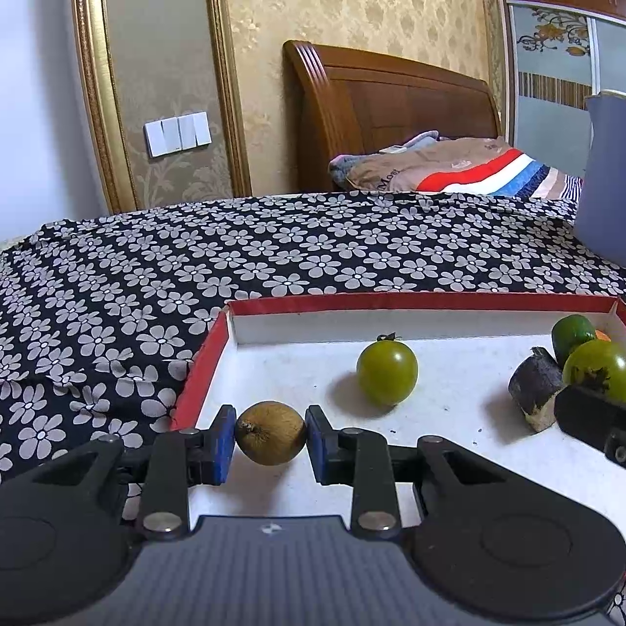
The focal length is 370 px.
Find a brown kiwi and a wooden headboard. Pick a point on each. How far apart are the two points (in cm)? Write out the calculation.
Brown kiwi: pixel (269, 432), depth ≈ 13.8 cm
Wooden headboard: pixel (365, 102), depth ≈ 109.4 cm
Offset across the image ≈ 89.7 cm
Depth offset = 109.4 − 13.8 = 95.6 cm
Distance = √(offset across the image² + depth offset²) = √(89.7² + 95.6²) = 131.1 cm
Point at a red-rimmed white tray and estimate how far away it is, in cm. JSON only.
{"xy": [291, 350], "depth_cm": 23.8}
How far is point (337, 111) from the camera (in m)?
1.020
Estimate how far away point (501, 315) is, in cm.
21.8
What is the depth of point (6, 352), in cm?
27.9
